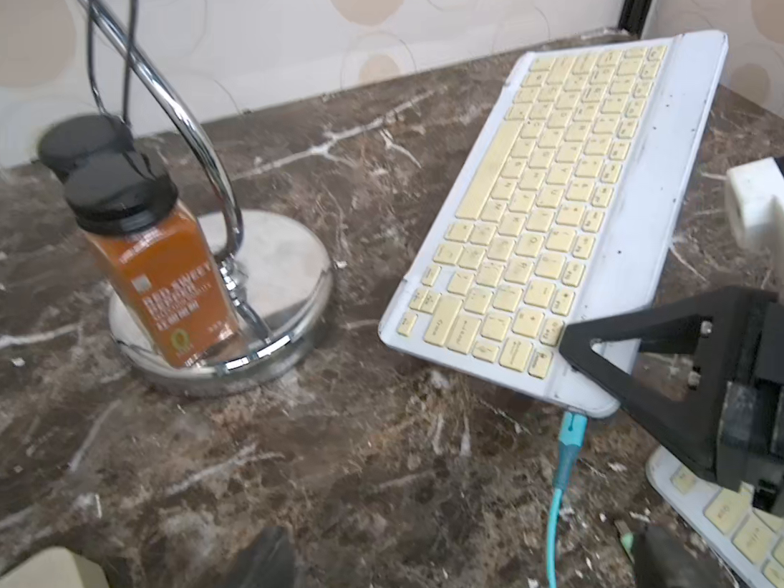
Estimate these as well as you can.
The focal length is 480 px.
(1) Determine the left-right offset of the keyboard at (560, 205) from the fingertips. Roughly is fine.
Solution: right: 60 mm
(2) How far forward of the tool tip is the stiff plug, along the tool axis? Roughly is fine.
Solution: 102 mm
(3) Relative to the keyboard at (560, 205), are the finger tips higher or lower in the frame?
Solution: lower
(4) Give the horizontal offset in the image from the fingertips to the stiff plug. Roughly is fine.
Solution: right: 52 mm
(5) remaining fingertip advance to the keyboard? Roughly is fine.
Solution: 211 mm
